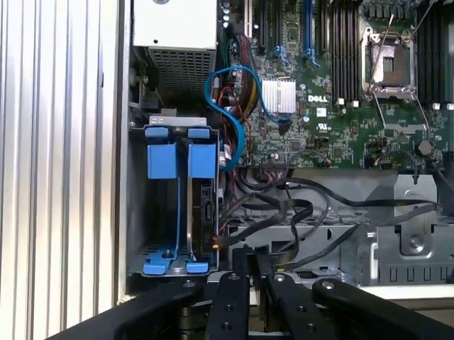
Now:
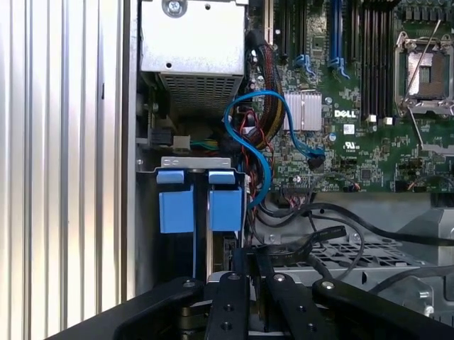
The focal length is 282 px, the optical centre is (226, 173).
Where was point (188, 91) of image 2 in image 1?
[173, 69]
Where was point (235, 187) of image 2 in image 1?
[210, 142]
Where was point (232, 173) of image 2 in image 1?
[207, 130]
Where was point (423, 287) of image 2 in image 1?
[371, 229]
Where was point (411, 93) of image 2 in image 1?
[376, 80]
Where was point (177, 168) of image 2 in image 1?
[162, 126]
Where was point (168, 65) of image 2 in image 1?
[155, 41]
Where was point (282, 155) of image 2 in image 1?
[261, 134]
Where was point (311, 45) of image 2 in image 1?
[287, 39]
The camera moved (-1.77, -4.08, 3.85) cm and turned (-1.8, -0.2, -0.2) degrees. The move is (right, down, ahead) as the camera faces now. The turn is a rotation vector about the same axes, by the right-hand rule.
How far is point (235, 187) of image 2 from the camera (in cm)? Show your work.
Same point in image 1: (210, 142)
Lens distortion: small
With the camera's turn undone = (210, 142) rotated by (1.8, 0.2, 0.2) degrees = (211, 133)
Shift in y = 133 − 187 = -54 px
Pixels from centre = 133 − 173 = -40 px
Depth = (focal length × move down − pixels from centre × move ahead) / shift = (282 × (-4.08) − (-40) × 3.85) / (-54) = (-1150.56 − (-154)) / (-54) = -996.56 / (-54) = 18.5 cm
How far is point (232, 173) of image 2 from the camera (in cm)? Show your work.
Same point in image 1: (207, 130)
Lens distortion: small
With the camera's turn undone = (207, 130) rotated by (1.8, 0.2, 0.2) degrees = (208, 121)
Shift in y = 121 − 173 = -52 px
Pixels from centre = 121 − 173 = -52 px
Depth = (focal length × move down − pixels from centre × move ahead) / shift = (282 × (-4.08) − (-52) × 3.85) / (-52) = (-1150.56 − (-200.2)) / (-52) = -950.36 / (-52) = 18.3 cm
